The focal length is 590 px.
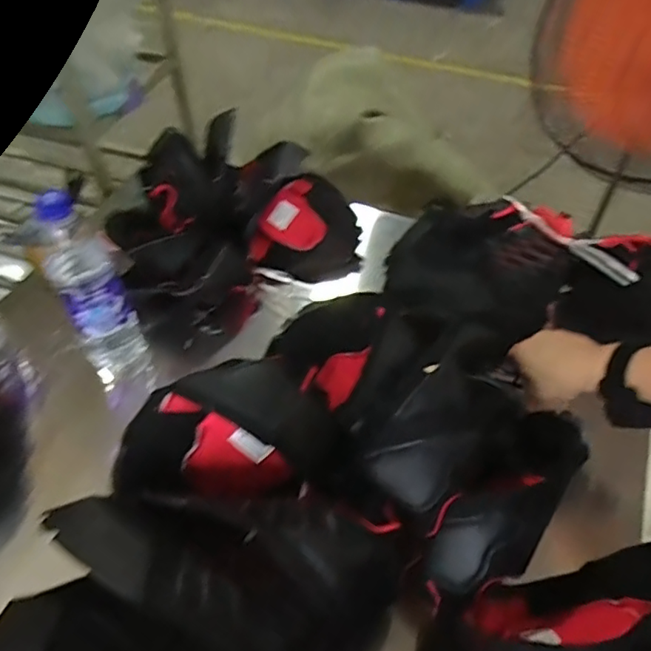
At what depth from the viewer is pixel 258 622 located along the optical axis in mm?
381

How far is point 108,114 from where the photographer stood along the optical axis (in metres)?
0.911

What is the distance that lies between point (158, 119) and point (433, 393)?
0.952 meters

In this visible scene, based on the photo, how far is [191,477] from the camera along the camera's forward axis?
525mm

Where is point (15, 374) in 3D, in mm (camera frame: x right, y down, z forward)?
(-389, 62, 733)

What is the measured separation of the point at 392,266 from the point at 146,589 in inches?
17.83

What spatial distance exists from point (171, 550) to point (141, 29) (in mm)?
965

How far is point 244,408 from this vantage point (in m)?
0.463

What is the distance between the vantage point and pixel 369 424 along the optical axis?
1.581 ft

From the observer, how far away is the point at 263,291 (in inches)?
30.41

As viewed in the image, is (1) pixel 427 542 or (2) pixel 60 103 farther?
(2) pixel 60 103

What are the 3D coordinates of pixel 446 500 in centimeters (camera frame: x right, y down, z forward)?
(9.4, 13.6, 45.4)

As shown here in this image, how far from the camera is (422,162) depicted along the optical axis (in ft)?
4.554

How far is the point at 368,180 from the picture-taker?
1455 mm

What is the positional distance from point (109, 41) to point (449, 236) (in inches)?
29.36

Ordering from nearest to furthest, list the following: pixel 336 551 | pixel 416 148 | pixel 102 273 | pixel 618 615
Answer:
pixel 336 551 → pixel 618 615 → pixel 102 273 → pixel 416 148

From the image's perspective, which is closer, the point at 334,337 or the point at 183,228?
the point at 334,337

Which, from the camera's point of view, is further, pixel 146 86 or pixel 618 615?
pixel 146 86

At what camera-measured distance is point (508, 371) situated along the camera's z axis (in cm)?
65.2

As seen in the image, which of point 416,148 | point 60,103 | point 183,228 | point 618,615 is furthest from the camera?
point 416,148

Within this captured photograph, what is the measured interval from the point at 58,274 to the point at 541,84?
686 mm

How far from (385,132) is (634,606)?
110.9cm

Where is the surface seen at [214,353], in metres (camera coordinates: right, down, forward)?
(-0.144, 0.037, 0.763)
